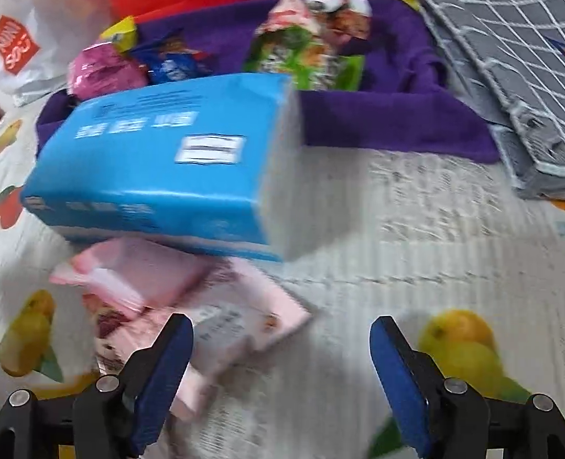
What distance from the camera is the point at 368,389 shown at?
0.119 metres

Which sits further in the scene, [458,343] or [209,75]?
[209,75]

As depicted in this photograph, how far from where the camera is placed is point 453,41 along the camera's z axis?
0.224 m

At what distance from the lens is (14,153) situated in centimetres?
28.5

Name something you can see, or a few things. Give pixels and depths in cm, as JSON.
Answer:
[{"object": "pink snack packets", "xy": [192, 305], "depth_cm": 13.4}, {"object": "blue tissue pack", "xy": [171, 164], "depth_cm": 12.5}]

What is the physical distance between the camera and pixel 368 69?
0.223 meters

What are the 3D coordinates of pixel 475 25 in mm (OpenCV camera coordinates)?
(149, -159, 179)

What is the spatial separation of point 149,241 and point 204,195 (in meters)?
0.051

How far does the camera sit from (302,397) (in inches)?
4.77

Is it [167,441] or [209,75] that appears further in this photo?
[209,75]

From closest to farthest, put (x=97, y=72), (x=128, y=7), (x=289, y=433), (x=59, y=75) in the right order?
(x=289, y=433) → (x=97, y=72) → (x=128, y=7) → (x=59, y=75)

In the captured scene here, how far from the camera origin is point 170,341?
93 millimetres

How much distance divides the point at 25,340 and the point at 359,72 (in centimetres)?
29.3

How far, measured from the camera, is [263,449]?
0.109 m

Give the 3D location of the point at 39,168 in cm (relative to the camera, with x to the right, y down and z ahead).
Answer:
(-14.2, -3.6, 14.7)

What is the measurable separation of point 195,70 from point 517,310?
29.4cm

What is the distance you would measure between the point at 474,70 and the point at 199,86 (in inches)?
7.66

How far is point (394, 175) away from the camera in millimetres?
177
